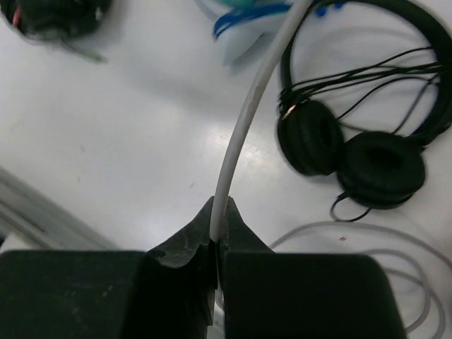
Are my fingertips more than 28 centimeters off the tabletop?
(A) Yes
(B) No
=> B
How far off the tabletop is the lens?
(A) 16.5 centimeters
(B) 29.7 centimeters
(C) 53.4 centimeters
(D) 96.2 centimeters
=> B
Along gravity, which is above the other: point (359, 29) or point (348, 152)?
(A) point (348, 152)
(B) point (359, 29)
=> A
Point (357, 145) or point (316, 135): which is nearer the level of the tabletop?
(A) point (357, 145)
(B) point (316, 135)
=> A
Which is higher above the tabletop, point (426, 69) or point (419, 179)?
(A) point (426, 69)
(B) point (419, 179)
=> B
